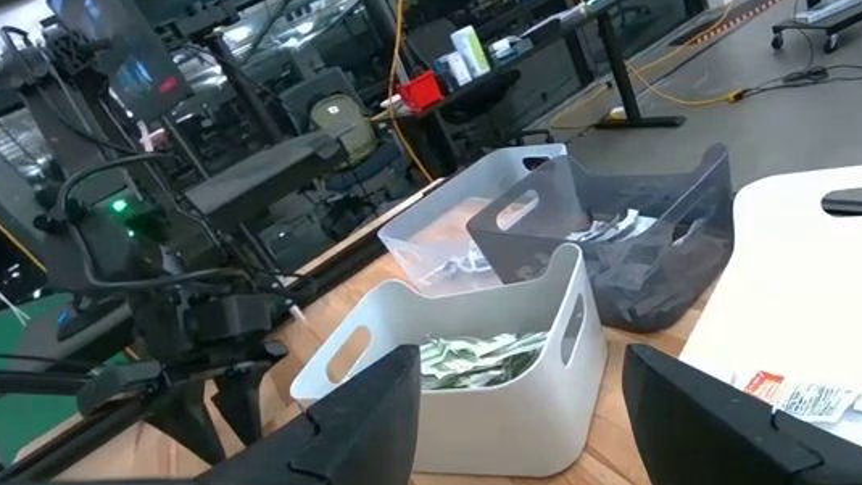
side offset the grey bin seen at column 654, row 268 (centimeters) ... right 10.9
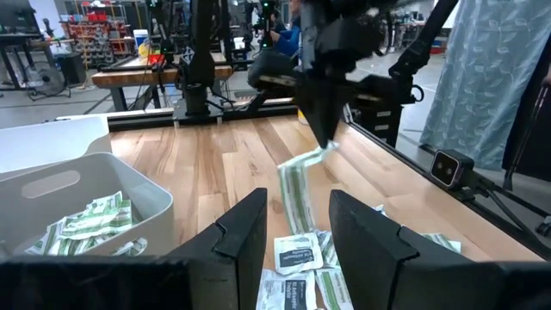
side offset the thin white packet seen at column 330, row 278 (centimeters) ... right 3.9
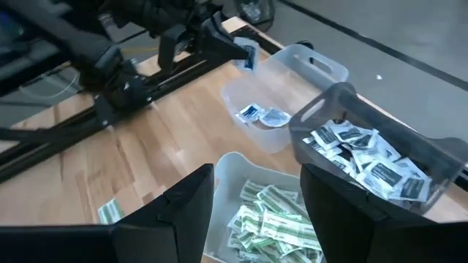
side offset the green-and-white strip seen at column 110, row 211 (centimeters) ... left 23.9
